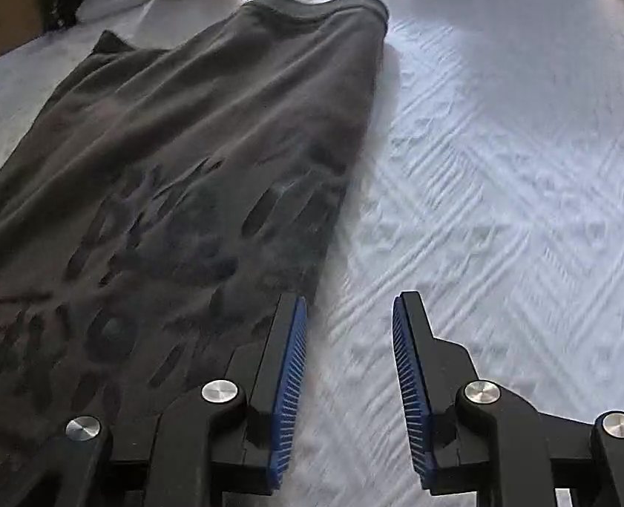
Which one's nearer, the white-covered desk near <613, 183> or the spot at pixel <483, 452>?

It looks like the spot at pixel <483, 452> is nearer.

What is the distance between the camera and the grey shirt near <176, 175>?

21.3 centimeters or so.

quick q: the spot at pixel <288, 169> under 30 centimeters from the cam?

Yes.

Calculate the distance from the spot at pixel <265, 129> to the spot at pixel <359, 459>.

roughly 14.8 centimeters

Between the spot at pixel <265, 129> and the spot at pixel <359, 459>, what's closest to the camera?

The spot at pixel <359, 459>, I think.

Of the spot at pixel <323, 292> and the spot at pixel <162, 56>, which has the smaller depth?

That's the spot at pixel <323, 292>.

How far would I have to move to get from the spot at pixel <323, 292> to the spot at pixel <318, 261> in a straight line?

I get 1.3 centimeters.

